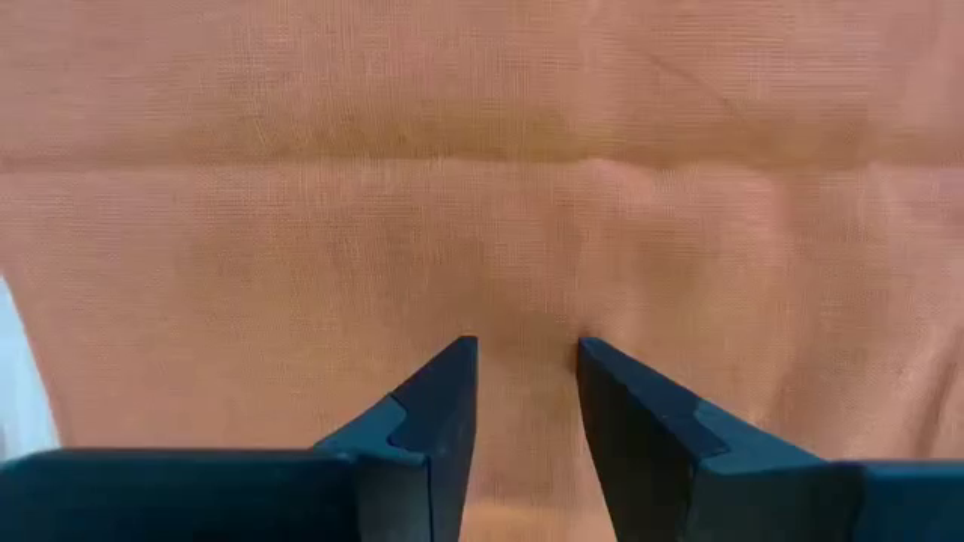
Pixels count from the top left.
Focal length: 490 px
What left-right shift would put the TCP in line with the cloth @ (326, 182)?

Left: 0.044 m

In gripper-forward terms, how far away is the cloth @ (326, 182) from the tips?

Roughly 0.008 m

State the up/down offset of the cloth @ (326, 182) from the gripper's pointing line in the end effector's frame.

Up: 0.039 m

